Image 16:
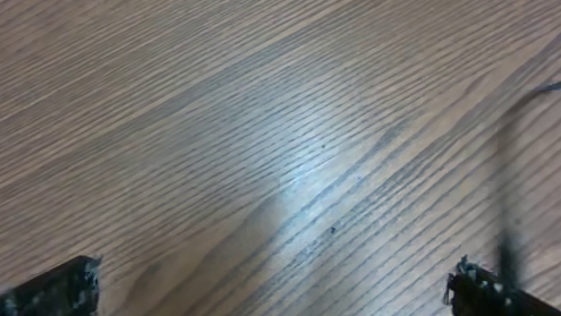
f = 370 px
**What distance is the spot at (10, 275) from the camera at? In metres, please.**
0.229

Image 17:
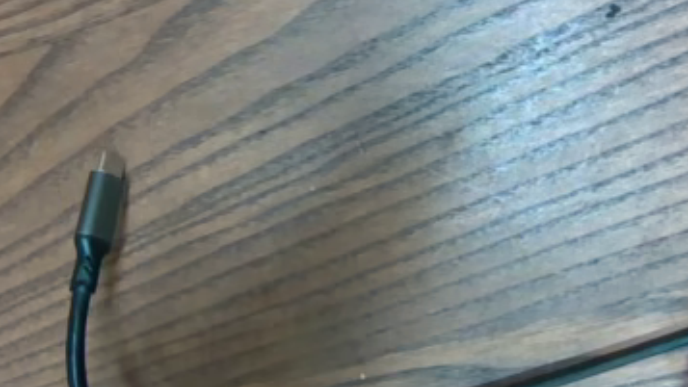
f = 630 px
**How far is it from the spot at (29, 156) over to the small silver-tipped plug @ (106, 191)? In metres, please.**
0.030

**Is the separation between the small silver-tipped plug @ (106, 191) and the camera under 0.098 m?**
no

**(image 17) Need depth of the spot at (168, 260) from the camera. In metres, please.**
0.193

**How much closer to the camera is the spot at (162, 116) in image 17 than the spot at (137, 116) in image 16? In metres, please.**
0.056

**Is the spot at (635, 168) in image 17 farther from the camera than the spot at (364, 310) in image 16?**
no

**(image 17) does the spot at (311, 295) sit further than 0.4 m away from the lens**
no

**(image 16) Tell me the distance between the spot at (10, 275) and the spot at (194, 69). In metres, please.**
0.175

